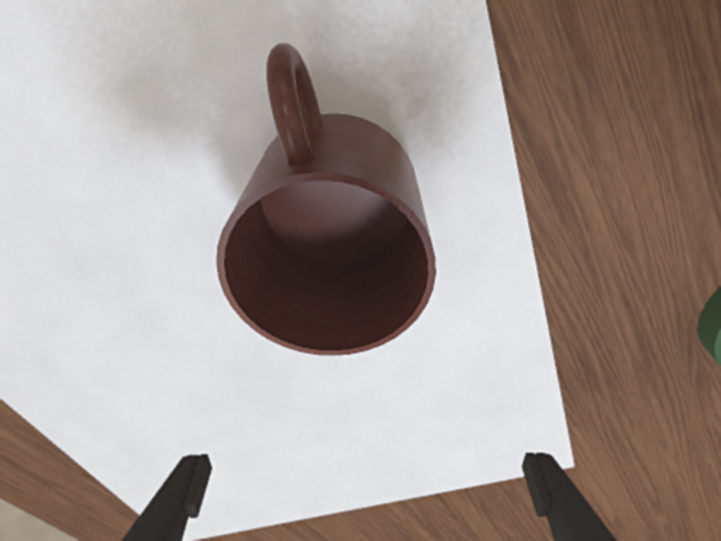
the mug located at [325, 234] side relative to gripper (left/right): left
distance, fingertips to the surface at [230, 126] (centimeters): 16.7
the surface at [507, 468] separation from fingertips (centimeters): 29.3
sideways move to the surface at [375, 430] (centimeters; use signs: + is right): 0.9
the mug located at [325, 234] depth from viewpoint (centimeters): 24.8
